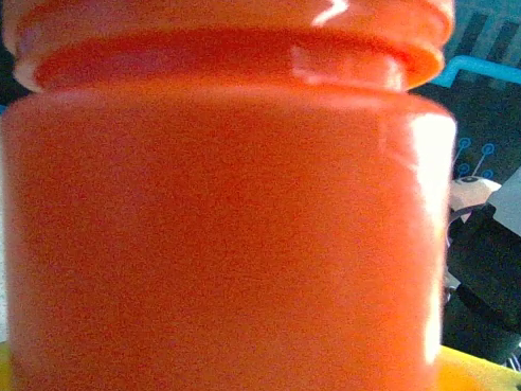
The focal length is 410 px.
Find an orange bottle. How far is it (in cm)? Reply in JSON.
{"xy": [225, 252], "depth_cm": 4.3}
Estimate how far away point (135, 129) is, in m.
0.04
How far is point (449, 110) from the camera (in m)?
0.61
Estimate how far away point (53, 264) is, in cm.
4.7
